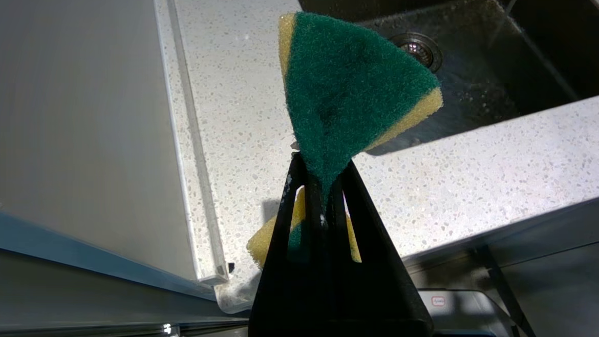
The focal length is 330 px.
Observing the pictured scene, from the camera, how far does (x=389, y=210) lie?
305 millimetres

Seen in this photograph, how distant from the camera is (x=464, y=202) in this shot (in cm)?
31.1

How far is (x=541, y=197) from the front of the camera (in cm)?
31.4

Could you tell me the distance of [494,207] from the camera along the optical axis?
0.309m

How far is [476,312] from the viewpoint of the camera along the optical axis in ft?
2.961

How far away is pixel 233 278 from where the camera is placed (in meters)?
0.285
